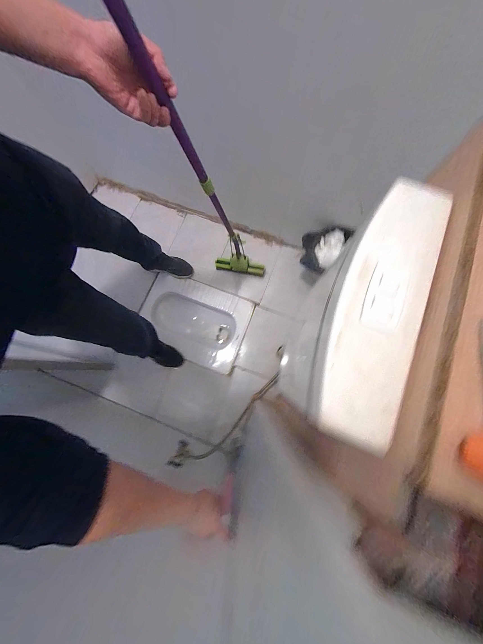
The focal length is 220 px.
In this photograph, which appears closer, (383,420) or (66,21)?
(383,420)

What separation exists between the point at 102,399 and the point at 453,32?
4.400ft

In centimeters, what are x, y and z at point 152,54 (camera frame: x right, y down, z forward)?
(-13.4, -40.3, 33.6)

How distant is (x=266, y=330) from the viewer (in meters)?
1.152

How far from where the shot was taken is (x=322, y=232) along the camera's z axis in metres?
1.005

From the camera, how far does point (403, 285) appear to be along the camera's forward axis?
0.276 metres

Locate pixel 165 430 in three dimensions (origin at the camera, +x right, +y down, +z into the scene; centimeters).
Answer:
(-34.7, 49.5, 102.4)

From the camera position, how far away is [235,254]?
3.622 feet

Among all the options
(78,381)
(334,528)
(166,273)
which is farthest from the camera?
(166,273)

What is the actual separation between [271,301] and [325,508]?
0.845 meters

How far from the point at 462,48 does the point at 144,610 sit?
79.7 centimetres

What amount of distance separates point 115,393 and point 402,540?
1144mm

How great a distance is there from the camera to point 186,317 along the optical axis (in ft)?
4.063

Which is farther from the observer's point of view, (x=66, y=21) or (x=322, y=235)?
(x=322, y=235)

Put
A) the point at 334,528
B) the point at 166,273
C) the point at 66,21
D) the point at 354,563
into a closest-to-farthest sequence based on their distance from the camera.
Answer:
the point at 66,21 → the point at 354,563 → the point at 334,528 → the point at 166,273

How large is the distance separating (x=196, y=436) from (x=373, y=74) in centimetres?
119.0

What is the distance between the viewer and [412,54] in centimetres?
22.7

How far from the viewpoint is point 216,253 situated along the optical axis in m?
1.253

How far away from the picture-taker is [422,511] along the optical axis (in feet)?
0.692

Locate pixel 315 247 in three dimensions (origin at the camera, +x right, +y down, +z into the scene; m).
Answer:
(0.325, -0.325, 0.976)

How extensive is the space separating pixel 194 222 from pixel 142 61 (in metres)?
0.960

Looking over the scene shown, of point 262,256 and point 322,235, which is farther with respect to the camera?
point 262,256

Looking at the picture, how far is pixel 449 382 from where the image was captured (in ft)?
0.704
